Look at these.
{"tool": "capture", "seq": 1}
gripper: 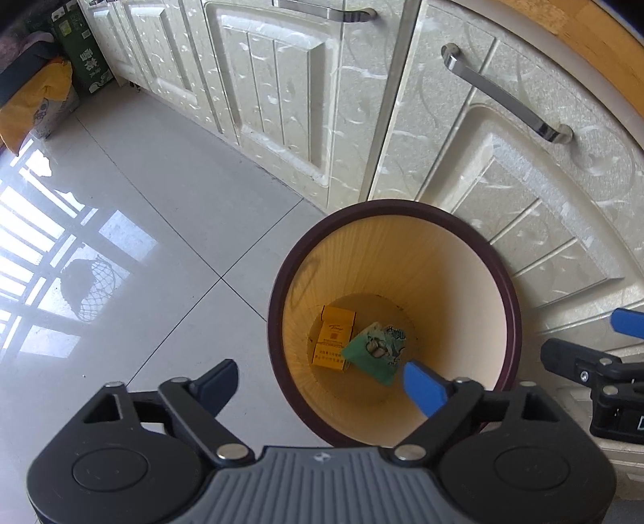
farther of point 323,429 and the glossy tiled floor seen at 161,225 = The glossy tiled floor seen at 161,225.
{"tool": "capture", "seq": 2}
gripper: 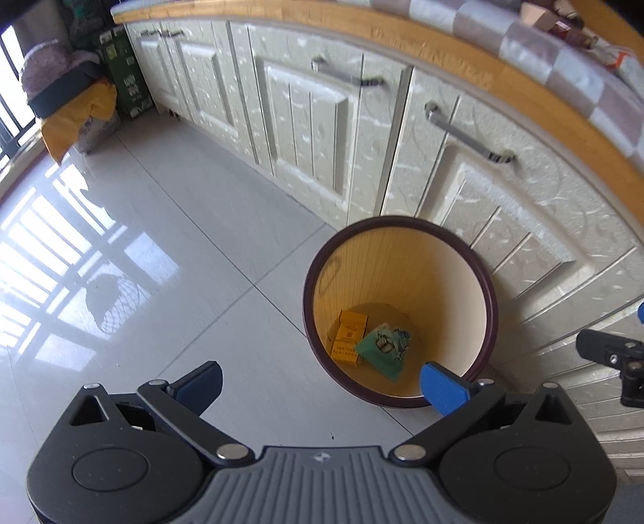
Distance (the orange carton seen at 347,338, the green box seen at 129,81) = 49 inches.
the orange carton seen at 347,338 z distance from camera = 22 inches.
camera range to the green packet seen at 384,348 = 21 inches.
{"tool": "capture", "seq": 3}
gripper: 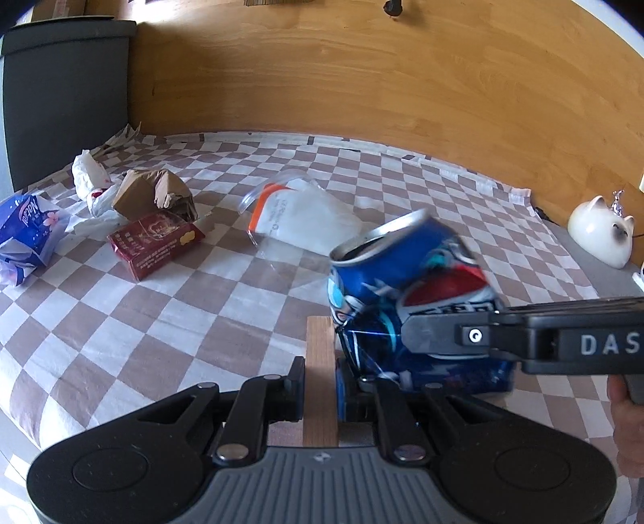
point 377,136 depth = 20 inches.
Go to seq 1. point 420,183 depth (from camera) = 11 inches.
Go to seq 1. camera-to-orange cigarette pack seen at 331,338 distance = 19 inches.
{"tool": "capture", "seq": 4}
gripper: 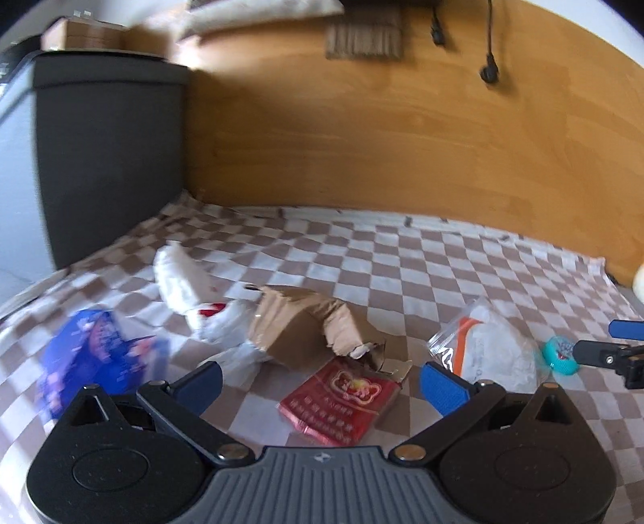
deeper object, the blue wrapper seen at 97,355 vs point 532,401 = The blue wrapper seen at 97,355.
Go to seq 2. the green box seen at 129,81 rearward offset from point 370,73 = 20 inches.
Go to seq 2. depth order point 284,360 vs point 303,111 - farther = Point 284,360.
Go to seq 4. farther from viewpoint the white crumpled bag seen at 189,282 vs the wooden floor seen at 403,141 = The wooden floor.
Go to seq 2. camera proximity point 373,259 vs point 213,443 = Point 213,443.
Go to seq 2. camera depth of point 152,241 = 27 inches.
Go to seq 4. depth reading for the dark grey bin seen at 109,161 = 14 inches.
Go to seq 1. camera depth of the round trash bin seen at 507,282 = 10 inches.
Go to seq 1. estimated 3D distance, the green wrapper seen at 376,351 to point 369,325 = 2 inches.
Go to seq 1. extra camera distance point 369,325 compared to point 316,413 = 9 inches.
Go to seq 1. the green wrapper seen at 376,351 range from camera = 18 inches.
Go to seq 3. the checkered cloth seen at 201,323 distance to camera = 7 inches.
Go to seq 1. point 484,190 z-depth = 9 inches.
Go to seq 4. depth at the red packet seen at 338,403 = 7 inches.
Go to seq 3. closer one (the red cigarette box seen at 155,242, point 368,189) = The red cigarette box seen at 155,242.
